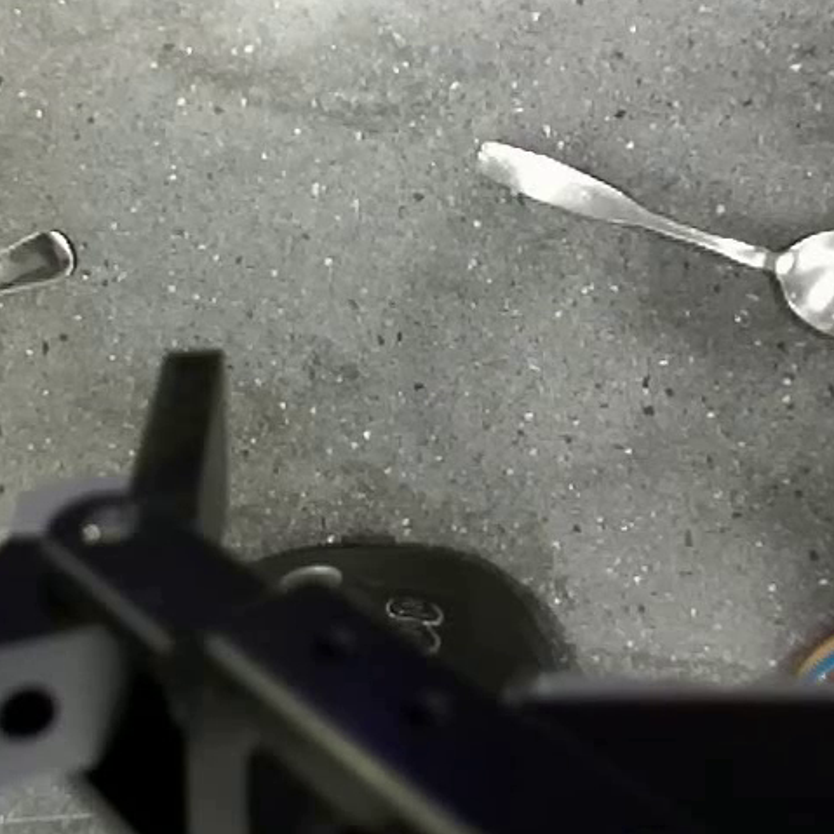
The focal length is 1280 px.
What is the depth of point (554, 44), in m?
0.459
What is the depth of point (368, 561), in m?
0.499
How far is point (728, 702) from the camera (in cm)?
9.6
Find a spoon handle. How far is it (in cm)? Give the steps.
Location: (551, 181)
Edge pixels: (479, 154), (769, 270)
Size in the image = √((769 − 479)² + (270 − 154)²) = 312 px
Real size ≈ 11.2 cm
Depth = focal length × real size / size in the image = 1280 × 11.2 / 312 = 45.9 cm
